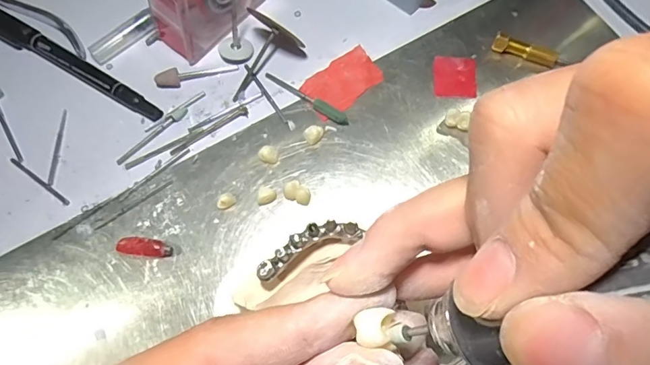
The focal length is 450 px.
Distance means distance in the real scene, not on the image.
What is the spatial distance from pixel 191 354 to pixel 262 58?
0.18 metres

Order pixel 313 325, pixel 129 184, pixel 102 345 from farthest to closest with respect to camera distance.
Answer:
1. pixel 129 184
2. pixel 102 345
3. pixel 313 325

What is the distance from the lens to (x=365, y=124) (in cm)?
23.7

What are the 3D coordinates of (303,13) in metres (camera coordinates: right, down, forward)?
(-0.012, -0.100, 0.263)

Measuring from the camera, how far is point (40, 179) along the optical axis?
23.6 centimetres

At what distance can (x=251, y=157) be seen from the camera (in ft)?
0.77

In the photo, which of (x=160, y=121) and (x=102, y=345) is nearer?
(x=102, y=345)

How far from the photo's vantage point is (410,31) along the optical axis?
0.26 meters

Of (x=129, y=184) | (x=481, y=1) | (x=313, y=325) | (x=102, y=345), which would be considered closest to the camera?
(x=313, y=325)

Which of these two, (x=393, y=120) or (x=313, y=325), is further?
(x=393, y=120)

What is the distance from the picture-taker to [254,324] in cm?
11.3

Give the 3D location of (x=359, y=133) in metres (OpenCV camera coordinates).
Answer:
(0.018, -0.026, 0.235)

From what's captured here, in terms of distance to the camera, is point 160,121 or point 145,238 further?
point 160,121

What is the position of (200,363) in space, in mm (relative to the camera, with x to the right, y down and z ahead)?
(-30, 44, 109)

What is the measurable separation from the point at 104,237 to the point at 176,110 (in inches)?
2.99

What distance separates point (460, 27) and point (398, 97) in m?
0.06

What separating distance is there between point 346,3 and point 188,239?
0.533 ft

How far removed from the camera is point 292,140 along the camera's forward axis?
0.23 m

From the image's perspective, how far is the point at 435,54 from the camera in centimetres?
24.6

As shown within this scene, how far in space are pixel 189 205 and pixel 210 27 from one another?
0.11 metres

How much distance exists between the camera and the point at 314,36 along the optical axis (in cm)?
25.8

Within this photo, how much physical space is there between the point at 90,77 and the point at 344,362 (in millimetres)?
218

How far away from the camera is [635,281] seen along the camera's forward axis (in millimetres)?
72
